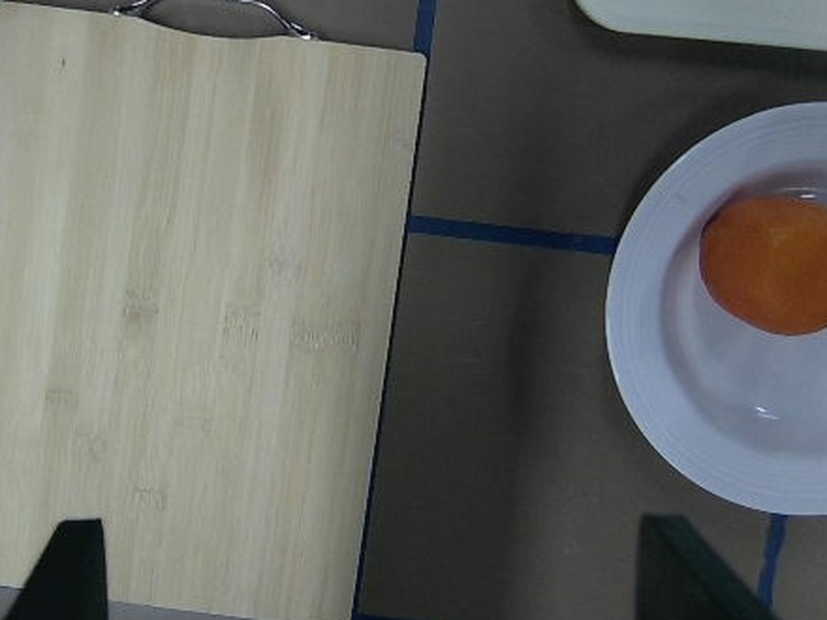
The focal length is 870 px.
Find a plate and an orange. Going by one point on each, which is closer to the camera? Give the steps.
Plate: at (777, 421), depth ~ 49.0 cm
Orange: at (782, 260), depth ~ 42.6 cm
Comparison: 42.6 < 49.0
Answer: orange
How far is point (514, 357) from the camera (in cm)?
49.8
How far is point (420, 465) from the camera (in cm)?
50.4
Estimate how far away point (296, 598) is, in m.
0.506
